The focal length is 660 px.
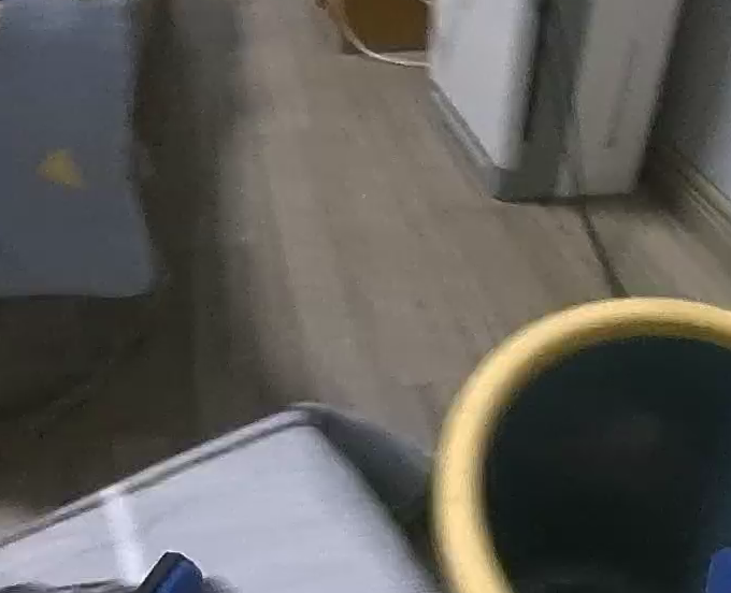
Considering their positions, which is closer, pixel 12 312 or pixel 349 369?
pixel 12 312

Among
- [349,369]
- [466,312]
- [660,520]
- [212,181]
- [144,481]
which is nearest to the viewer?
[144,481]

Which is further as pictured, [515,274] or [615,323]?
[515,274]

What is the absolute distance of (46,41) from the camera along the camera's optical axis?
0.414 meters

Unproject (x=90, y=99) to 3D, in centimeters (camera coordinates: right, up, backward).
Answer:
(-20.5, 14.8, -44.5)

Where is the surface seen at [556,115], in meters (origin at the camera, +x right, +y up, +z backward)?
(0.249, 0.249, -0.845)

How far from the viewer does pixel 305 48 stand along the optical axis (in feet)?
4.732

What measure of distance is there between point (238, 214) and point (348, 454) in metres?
0.575

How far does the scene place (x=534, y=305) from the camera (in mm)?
751

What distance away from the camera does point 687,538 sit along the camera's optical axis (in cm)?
42.1

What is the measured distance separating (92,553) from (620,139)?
859 mm

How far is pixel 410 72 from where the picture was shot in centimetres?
131.2

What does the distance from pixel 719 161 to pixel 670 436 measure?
23.50 inches

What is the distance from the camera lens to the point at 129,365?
68.5 centimetres

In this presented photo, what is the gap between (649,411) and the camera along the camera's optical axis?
0.374 metres

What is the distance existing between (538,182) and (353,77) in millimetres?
545

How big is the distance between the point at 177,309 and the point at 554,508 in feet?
1.623

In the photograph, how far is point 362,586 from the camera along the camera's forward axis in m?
0.256

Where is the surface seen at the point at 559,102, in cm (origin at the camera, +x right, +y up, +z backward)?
(25.0, 26.4, -83.0)

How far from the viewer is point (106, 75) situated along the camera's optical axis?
1.450ft

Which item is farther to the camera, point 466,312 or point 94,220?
point 466,312

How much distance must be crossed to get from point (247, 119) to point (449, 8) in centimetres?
39.8

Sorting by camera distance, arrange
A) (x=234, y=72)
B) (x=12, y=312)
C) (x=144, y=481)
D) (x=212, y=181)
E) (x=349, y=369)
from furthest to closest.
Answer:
(x=234, y=72) → (x=212, y=181) → (x=349, y=369) → (x=12, y=312) → (x=144, y=481)
